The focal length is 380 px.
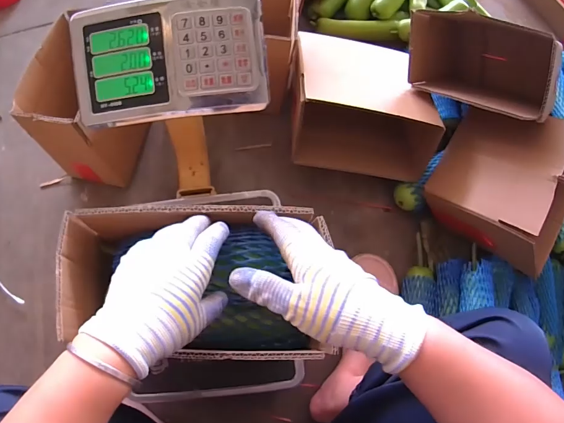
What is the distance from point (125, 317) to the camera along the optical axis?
0.796 ft

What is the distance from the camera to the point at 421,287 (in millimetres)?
669

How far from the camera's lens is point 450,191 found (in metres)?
0.63

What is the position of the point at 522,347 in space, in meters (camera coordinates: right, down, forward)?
(0.216, 0.109, 0.269)

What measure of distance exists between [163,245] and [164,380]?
32.4 centimetres

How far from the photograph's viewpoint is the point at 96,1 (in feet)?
2.76

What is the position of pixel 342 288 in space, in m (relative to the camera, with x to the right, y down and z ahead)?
(0.042, 0.051, 0.251)

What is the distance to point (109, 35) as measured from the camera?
392 mm

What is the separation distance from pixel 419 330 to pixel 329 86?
466mm

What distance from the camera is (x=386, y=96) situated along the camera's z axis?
611mm

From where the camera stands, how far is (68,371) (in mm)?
210

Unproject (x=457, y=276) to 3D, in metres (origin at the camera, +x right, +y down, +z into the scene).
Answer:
(0.325, 0.109, 0.639)

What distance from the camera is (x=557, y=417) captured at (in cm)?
19.0

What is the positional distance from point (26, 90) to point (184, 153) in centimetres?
30.5

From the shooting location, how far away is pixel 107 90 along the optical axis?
1.356 feet
